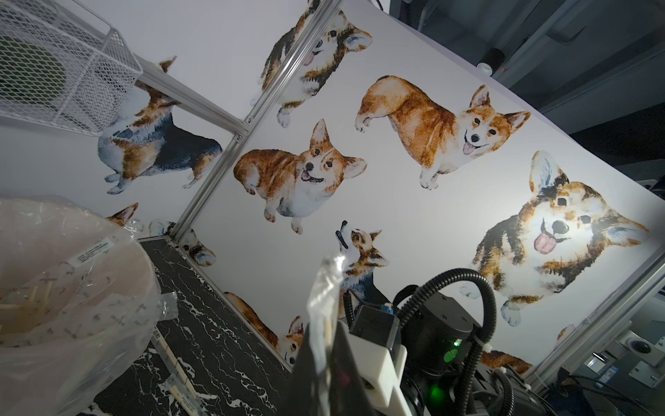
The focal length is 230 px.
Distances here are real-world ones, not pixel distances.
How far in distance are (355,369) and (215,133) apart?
0.73 meters

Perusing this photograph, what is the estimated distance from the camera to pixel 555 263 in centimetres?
58.6

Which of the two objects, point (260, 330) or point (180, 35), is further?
point (260, 330)

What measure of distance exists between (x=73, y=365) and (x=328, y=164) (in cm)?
62.0

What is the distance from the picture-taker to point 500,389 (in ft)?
0.86

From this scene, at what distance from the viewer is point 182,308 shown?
0.58m

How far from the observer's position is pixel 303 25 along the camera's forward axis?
690 mm

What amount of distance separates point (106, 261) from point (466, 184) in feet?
2.50

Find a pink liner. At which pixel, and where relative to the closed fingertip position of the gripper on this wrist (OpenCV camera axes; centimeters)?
[89,274], offset (-28.9, 3.1, 19.0)

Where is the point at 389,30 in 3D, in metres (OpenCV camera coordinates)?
(0.193, -0.484, 0.694)

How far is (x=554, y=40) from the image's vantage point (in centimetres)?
179.3

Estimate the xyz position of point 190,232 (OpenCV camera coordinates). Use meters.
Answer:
(-0.472, 0.096, 0.815)

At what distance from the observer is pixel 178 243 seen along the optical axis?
2.692ft

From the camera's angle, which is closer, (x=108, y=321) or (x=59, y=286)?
(x=108, y=321)

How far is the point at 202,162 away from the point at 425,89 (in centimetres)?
69.2

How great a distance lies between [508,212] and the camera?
0.61 meters

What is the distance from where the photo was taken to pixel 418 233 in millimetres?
663

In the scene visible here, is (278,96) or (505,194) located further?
(278,96)
